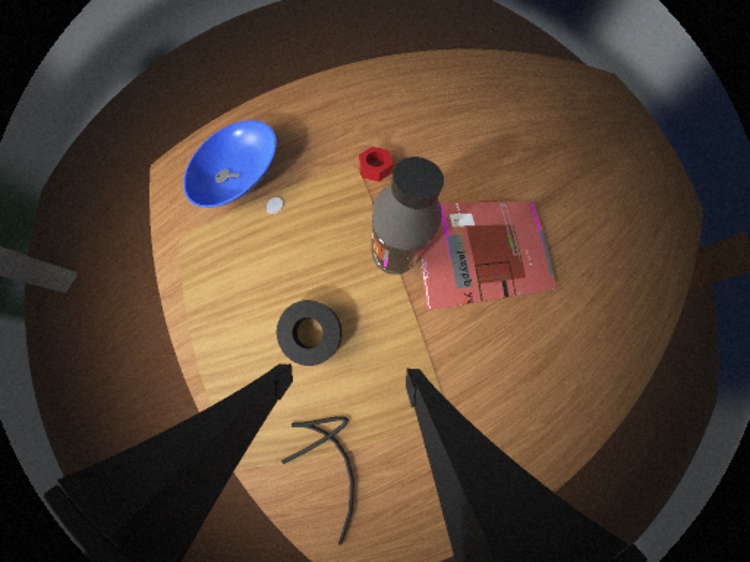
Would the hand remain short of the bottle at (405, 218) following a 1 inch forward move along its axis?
yes

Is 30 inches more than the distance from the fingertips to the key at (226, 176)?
yes

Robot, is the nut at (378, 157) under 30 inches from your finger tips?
yes

